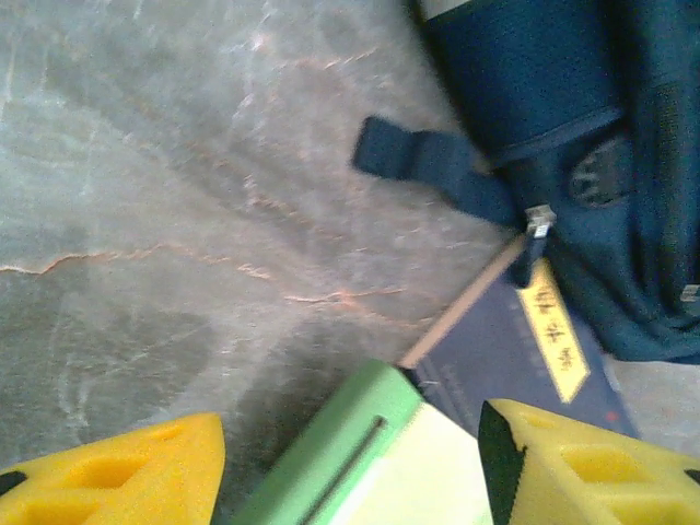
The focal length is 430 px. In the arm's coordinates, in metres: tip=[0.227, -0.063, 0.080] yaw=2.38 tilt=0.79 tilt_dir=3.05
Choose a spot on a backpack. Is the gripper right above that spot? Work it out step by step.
Backpack: pixel (574, 93)
Spot straight below the gripper: (224, 363)
Offset right in the picture ≈ 0.145 m
Offset up in the picture ≈ 0.110 m
Picture right, in the arm's axes = (cos(yaw), sin(yaw)) = (cos(2.38), sin(2.38)) = (-0.724, 0.690)
Picture up, in the arm's axes = (-sin(yaw), cos(yaw)) = (-0.690, -0.724)
Move = offset right × picture right + offset up × picture up = 0.145 × (-0.724, 0.690) + 0.110 × (-0.690, -0.724) = (-0.181, 0.020) m
Goal = tip + move = (0.227, -0.063) + (-0.181, 0.020) = (0.046, -0.043) m
Length of the move = √((-0.181)² + 0.020²) = 0.182 m
Lined up (within 0.02 m)? 0.182 ≥ 0.02, so no
